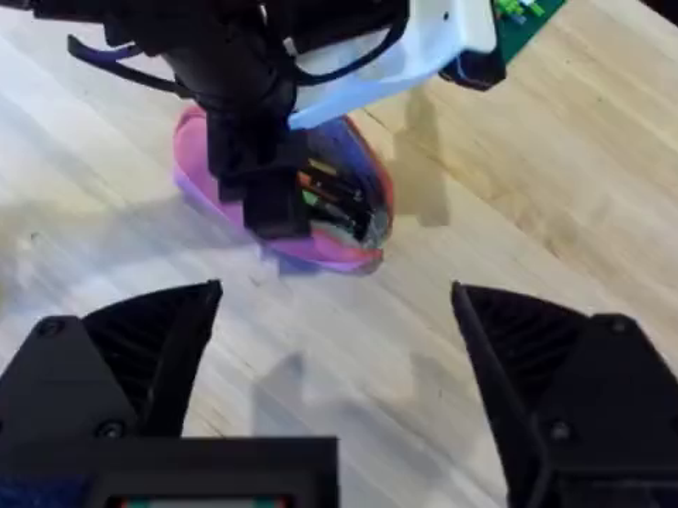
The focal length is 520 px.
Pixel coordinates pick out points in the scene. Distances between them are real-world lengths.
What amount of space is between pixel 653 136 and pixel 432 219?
0.262m

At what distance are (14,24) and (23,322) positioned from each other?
1.029 feet

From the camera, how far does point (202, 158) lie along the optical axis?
0.448m

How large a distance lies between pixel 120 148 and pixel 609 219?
0.502 metres

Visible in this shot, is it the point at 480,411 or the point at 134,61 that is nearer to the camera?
the point at 480,411

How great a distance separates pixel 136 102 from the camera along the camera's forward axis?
525 millimetres

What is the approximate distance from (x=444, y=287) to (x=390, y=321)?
63mm

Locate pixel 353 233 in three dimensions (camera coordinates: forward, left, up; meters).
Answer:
(0.483, -0.014, 0.019)

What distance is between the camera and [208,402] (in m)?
0.473

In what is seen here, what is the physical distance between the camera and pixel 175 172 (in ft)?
1.612

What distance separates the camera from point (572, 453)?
0.339 feet

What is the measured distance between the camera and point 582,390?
118 mm

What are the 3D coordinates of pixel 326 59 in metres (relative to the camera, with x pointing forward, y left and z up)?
(0.288, 0.007, 0.109)

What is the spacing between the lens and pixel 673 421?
0.108 meters

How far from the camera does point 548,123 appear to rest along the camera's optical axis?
1.813 feet

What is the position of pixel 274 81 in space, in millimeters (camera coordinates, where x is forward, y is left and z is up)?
(288, 36, 97)

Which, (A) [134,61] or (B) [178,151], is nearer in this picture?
(B) [178,151]

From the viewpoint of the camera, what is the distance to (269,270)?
1.642 ft

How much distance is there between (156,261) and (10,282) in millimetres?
135

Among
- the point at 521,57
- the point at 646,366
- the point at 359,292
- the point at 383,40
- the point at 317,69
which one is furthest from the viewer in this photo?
the point at 521,57

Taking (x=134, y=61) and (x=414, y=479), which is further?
(x=134, y=61)

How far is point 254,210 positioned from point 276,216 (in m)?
0.015

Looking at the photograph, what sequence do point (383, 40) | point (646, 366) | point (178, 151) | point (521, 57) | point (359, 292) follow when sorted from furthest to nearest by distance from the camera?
point (521, 57)
point (359, 292)
point (178, 151)
point (383, 40)
point (646, 366)
